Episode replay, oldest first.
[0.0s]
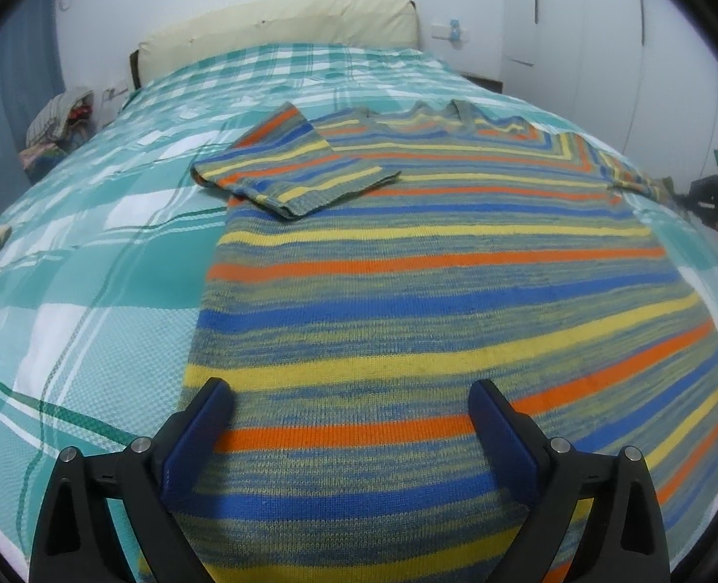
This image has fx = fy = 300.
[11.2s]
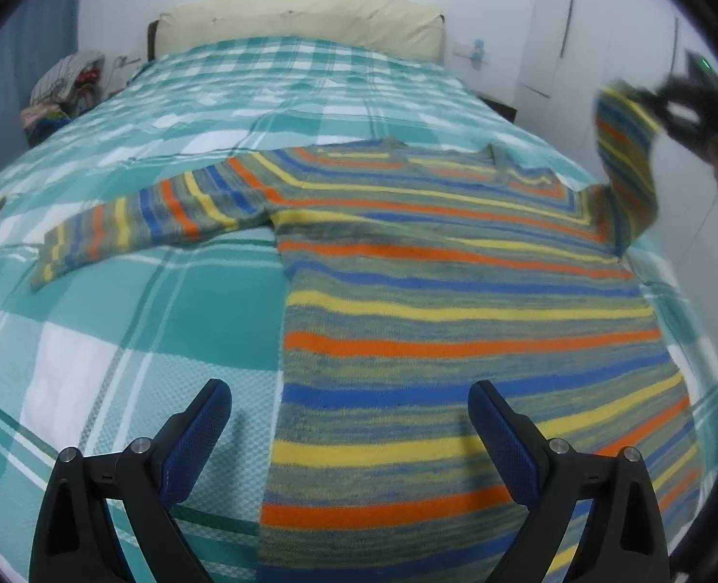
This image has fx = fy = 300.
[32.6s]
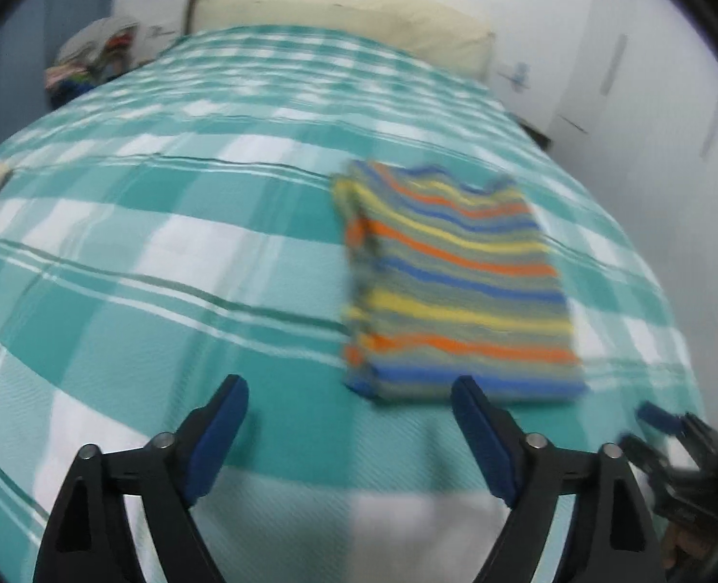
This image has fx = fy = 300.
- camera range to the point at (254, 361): 0.144 m
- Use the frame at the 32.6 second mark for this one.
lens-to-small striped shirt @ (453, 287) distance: 0.196 m
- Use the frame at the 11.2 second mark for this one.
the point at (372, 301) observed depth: 0.161 m
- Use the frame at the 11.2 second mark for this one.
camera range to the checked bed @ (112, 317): 0.131 m
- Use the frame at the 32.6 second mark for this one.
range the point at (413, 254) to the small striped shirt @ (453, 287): 0.036 m
